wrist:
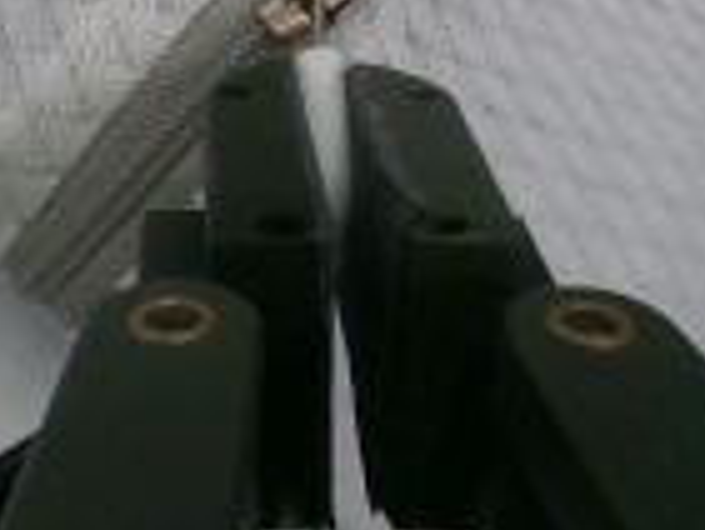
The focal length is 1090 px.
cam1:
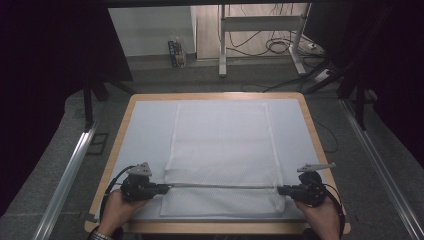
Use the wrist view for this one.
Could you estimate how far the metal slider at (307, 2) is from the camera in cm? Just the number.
13.6
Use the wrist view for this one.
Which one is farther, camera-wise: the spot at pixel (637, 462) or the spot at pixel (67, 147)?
spot at pixel (67, 147)
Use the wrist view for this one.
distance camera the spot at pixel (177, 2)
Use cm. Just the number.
12.9
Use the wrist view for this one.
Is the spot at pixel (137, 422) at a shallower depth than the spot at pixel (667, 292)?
yes
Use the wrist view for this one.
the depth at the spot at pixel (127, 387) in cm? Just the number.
7.0
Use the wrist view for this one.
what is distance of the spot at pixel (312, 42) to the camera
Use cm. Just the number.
13.7
